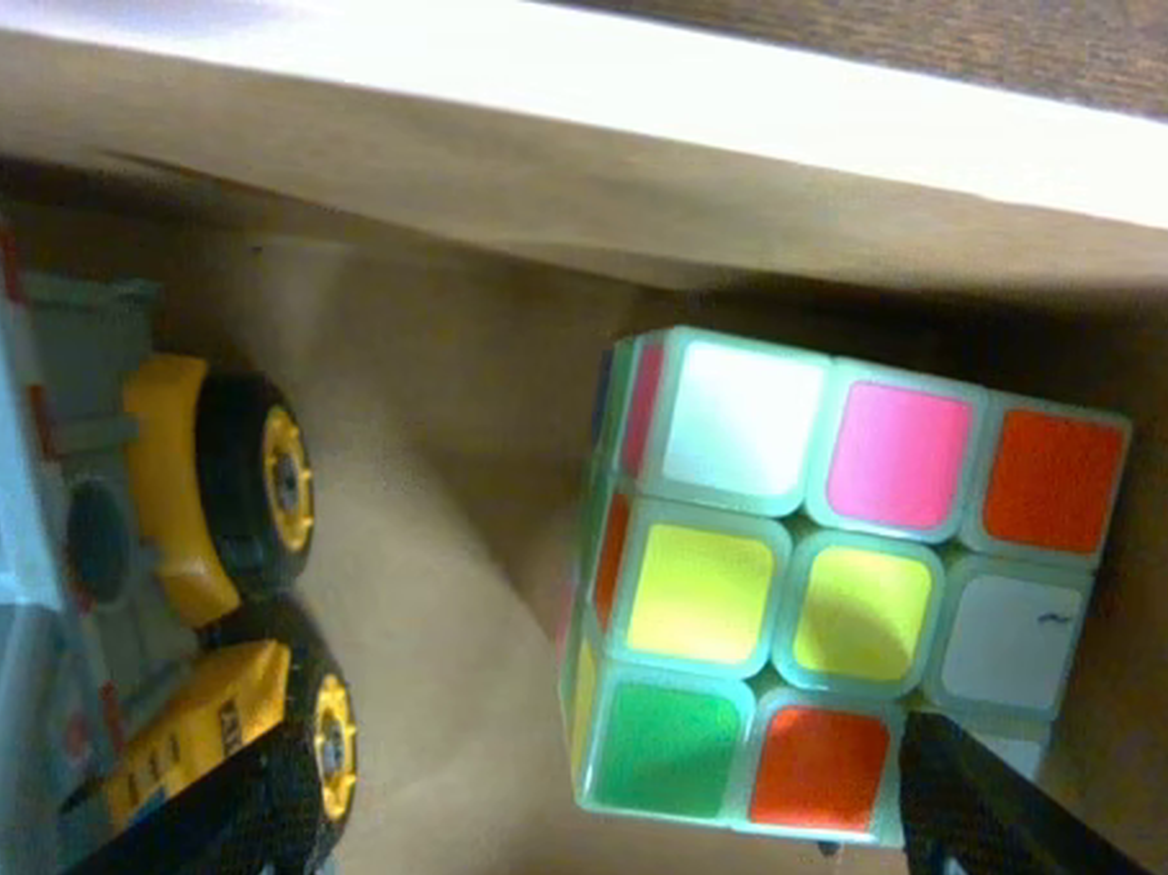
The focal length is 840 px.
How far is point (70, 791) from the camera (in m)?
0.080
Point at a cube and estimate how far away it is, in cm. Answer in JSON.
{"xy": [896, 433], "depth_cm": 9.6}
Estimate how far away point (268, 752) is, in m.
0.082
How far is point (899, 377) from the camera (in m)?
0.095
